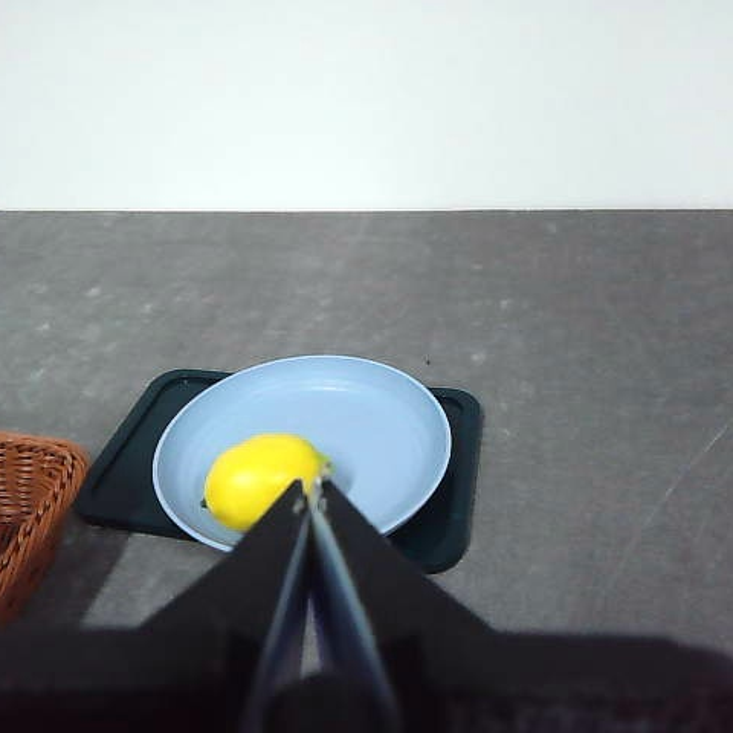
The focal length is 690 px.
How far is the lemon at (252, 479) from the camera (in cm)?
41.0
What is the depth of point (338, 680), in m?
0.095
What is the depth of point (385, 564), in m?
0.095
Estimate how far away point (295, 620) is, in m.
0.105
